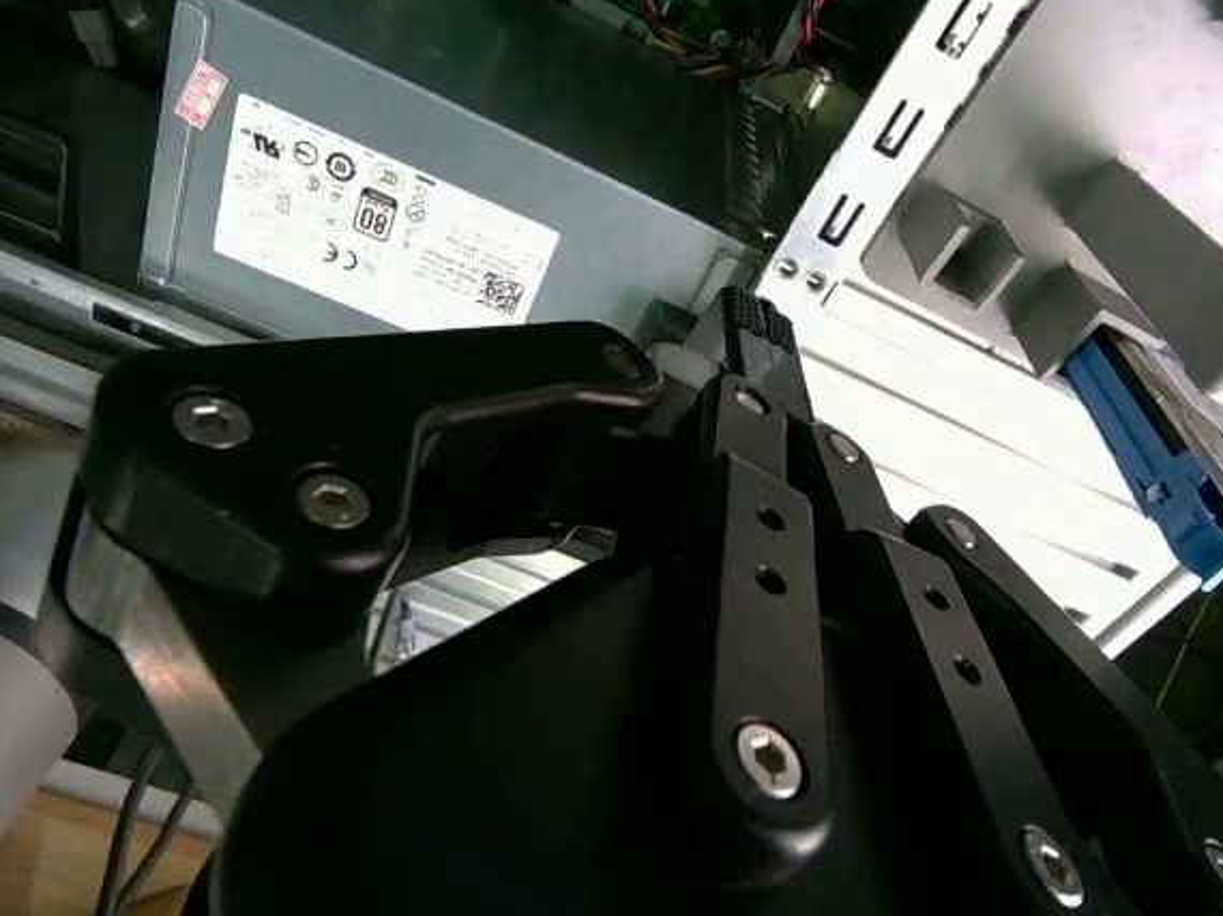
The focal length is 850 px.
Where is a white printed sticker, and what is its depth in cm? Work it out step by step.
Location: (322, 213)
Opposite edges: (227, 171), (532, 298)
Size in pixels = √((532 - 227)² + (298 - 171)²) = 330 px
Real size ≈ 7.7 cm
Depth = focal length × real size / size in pixels = 850 × 7.7 / 330 = 19.8 cm
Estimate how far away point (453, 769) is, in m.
0.060
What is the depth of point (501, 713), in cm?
6.6
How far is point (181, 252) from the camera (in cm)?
21.0
